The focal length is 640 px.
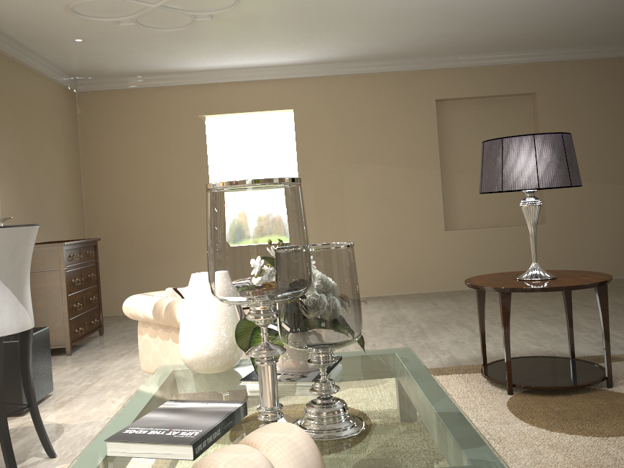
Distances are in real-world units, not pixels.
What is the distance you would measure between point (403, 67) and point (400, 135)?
679mm

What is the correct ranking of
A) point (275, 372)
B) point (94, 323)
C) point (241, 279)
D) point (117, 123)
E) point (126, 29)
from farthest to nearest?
point (117, 123) > point (94, 323) > point (126, 29) > point (275, 372) > point (241, 279)

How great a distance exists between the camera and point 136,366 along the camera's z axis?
4075 mm

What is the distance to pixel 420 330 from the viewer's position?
4.60 m

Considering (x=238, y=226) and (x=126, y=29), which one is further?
(x=126, y=29)

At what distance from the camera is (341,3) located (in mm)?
4493

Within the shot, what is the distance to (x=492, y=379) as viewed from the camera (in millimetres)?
3033

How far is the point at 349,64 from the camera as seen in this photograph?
6.34 meters

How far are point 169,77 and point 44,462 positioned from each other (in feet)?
14.8

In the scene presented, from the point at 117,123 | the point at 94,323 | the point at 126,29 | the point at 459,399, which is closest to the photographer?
the point at 459,399

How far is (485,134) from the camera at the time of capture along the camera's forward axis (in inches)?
259

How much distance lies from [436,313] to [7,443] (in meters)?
3.59

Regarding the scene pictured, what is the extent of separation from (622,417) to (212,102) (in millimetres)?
4858

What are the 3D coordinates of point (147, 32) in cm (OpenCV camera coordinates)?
(-127, -156, 486)

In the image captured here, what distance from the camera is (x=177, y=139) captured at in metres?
6.36

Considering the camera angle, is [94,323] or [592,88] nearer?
[94,323]

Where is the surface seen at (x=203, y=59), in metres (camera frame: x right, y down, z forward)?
(-1.01, -1.61, 5.81)

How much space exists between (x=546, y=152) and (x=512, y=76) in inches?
152

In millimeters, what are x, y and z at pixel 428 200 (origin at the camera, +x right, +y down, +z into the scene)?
(1174, -336, 6436)

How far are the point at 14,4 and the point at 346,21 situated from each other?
2378 mm

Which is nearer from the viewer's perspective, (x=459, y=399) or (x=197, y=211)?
(x=459, y=399)

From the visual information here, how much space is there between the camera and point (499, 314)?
4.99 meters

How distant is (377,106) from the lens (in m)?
6.39
